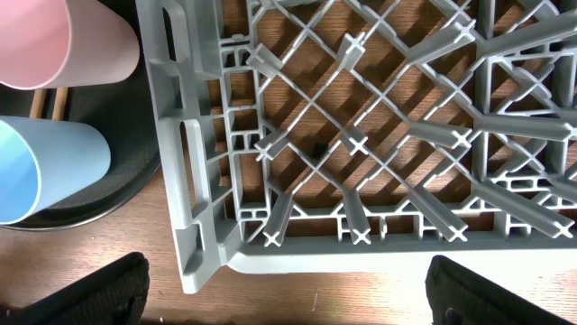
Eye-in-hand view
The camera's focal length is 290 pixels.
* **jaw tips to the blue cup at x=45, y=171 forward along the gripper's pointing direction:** 10.4 cm.
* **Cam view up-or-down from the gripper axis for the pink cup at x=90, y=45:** Up.
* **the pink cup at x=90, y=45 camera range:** 18.8 cm.
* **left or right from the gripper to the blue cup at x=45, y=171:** Left.
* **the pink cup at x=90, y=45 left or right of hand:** Left.
